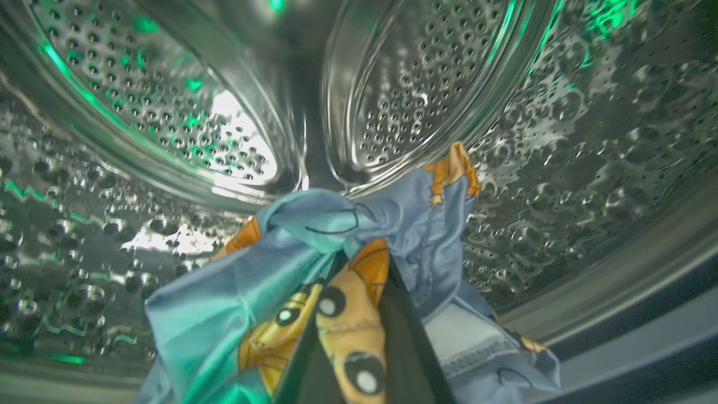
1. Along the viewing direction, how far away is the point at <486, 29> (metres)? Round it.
about 0.24 metres
